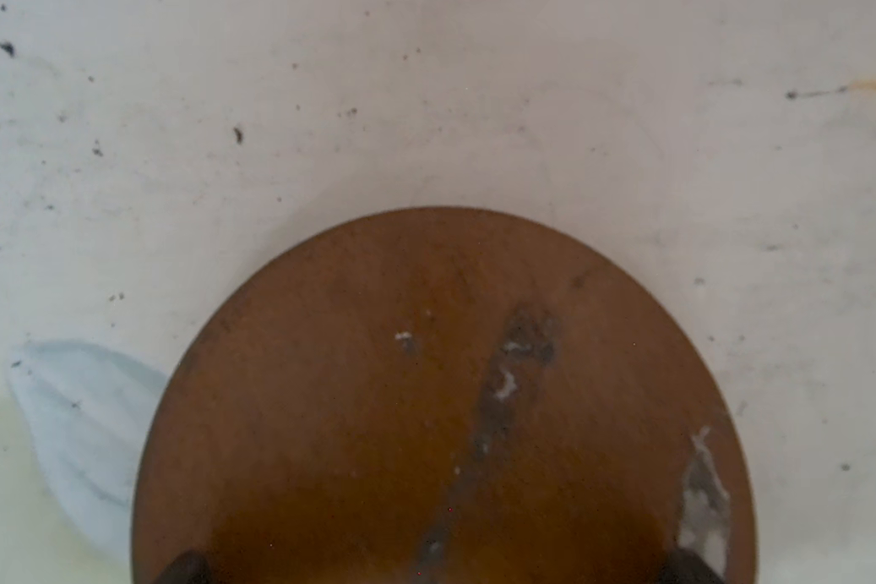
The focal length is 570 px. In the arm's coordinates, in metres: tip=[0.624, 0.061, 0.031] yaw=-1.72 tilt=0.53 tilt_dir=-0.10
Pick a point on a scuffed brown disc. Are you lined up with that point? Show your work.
Scuffed brown disc: pixel (435, 409)
Going straight down, the gripper lands at: (427, 574)
Error right in the picture ≈ 0.001 m
Error up in the picture ≈ 0.025 m
Picture right, in the arm's axes = (cos(yaw), sin(yaw)) = (cos(-1.72), sin(-1.72)) = (-0.149, -0.989)
Picture up, in the arm's axes = (-sin(yaw), cos(yaw)) = (0.989, -0.149)
Move = error right × picture right + error up × picture up = 0.001 × (-0.149, -0.989) + 0.025 × (0.989, -0.149) = (0.025, -0.005) m
Goal = tip + move = (0.624, 0.061) + (0.025, -0.005) = (0.649, 0.056) m
Length of the move = √(0.025² + (-0.005)²) = 0.025 m
Lined up (within 0.02 m)? 0.025 ≥ 0.02, so no
